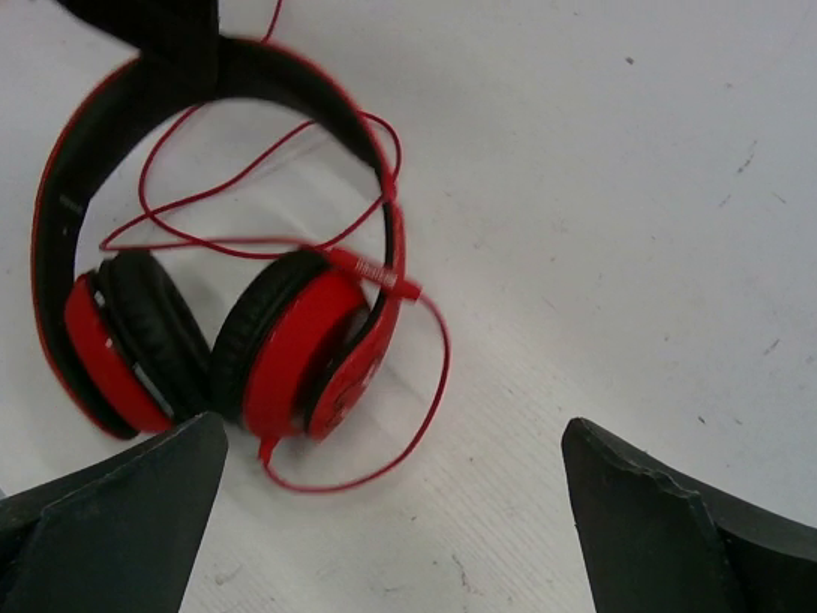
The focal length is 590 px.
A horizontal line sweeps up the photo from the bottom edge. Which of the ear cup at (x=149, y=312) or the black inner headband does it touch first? the ear cup
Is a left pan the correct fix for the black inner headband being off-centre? yes
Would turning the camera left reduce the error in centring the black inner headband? yes
